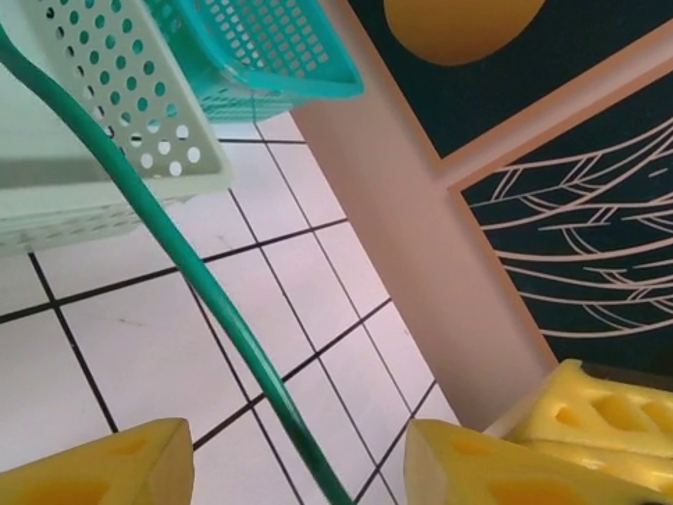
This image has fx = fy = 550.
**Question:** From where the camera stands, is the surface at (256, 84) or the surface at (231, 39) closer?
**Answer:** surface at (256, 84)

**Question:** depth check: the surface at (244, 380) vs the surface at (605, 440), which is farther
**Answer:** surface at (244, 380)

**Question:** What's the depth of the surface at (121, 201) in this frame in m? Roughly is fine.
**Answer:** 0.22

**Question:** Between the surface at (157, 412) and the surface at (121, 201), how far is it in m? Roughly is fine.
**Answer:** 0.13

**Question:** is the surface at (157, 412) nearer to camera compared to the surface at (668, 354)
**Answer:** No

